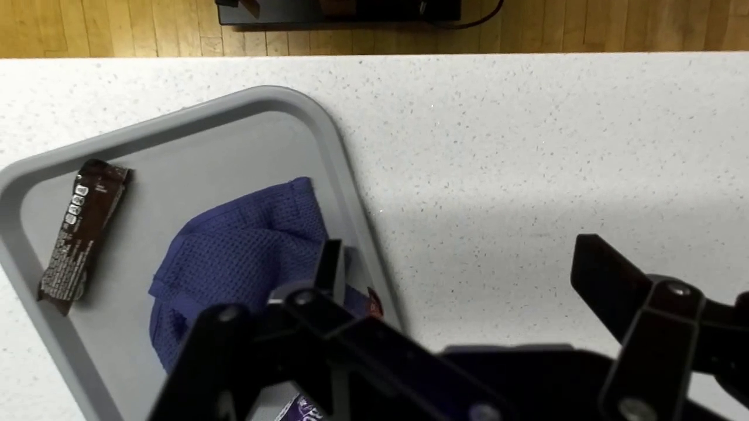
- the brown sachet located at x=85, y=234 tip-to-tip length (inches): 4.9
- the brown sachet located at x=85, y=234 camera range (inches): 13.7
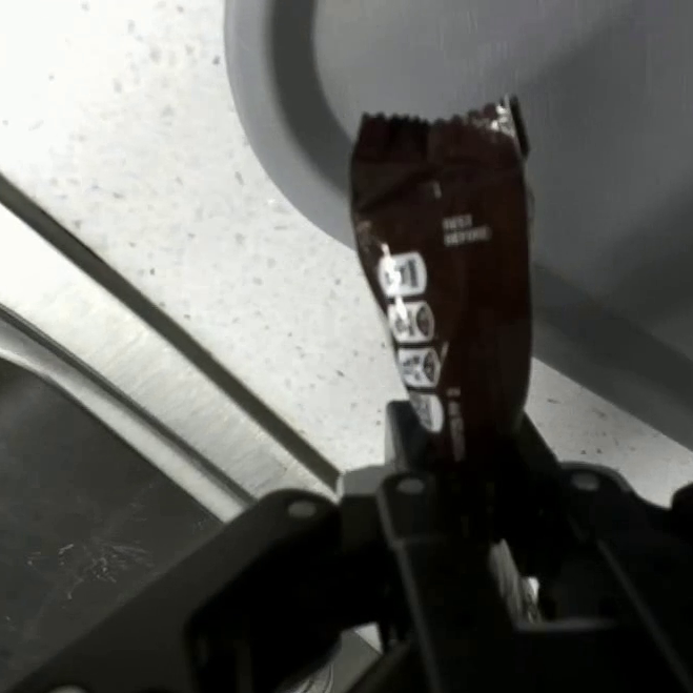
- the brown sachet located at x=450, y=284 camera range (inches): 4.9
